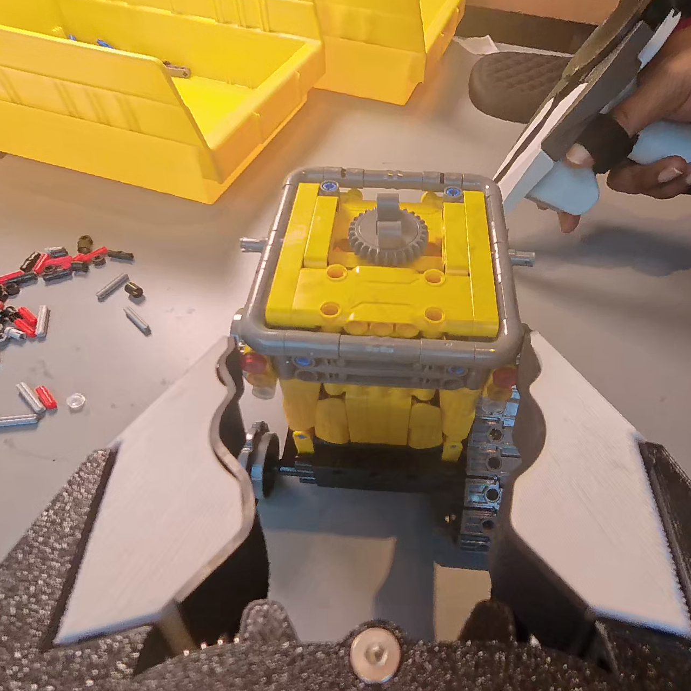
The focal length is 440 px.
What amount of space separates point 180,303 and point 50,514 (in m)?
0.231

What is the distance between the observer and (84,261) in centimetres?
31.5

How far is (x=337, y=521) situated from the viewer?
0.204m

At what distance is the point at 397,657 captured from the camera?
49 mm

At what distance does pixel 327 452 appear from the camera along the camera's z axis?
0.187 meters

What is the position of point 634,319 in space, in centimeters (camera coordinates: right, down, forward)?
(19.7, -1.6, 27.8)

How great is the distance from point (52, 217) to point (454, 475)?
13.56 inches

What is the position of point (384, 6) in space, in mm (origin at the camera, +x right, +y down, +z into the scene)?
(38, -287, 397)

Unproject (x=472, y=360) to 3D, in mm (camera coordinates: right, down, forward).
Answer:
(38, 5, 126)

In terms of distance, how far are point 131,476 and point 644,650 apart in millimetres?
86

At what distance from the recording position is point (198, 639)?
0.208ft

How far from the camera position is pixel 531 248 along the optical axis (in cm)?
32.6

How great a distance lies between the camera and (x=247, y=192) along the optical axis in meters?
0.372

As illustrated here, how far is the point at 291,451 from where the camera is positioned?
20.8 cm

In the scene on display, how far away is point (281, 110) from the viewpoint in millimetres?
380
